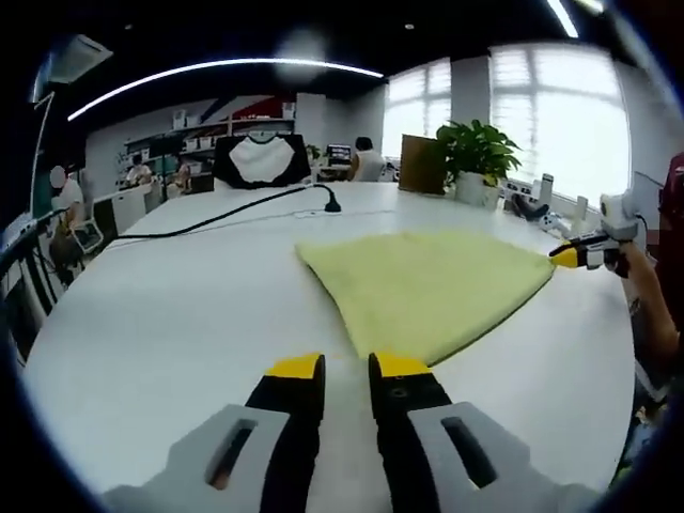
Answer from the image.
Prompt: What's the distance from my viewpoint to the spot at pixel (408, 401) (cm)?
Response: Approximately 6.1 cm.

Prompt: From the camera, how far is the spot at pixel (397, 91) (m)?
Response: Maybe 3.303 m.

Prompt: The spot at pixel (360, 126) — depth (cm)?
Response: The camera is 457.2 cm from the spot at pixel (360, 126).

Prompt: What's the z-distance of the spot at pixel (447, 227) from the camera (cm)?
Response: Close to 43.6 cm.

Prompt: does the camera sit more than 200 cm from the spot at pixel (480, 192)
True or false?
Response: False

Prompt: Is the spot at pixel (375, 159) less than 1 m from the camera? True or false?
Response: False

